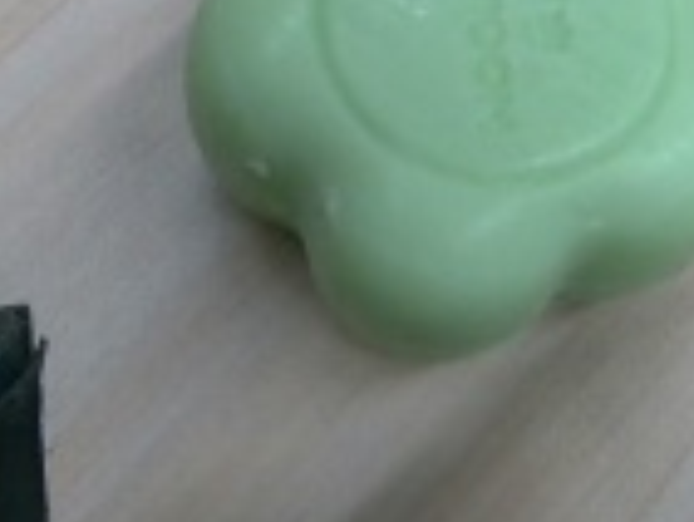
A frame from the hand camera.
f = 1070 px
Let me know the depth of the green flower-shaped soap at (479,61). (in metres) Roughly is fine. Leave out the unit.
0.11
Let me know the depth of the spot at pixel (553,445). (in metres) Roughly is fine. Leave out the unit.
0.14
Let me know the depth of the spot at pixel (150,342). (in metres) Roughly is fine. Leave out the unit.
0.14
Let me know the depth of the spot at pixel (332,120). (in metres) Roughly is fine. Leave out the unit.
0.11
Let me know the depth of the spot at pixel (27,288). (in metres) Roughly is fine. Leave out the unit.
0.14
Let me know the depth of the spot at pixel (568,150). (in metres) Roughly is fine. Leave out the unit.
0.11
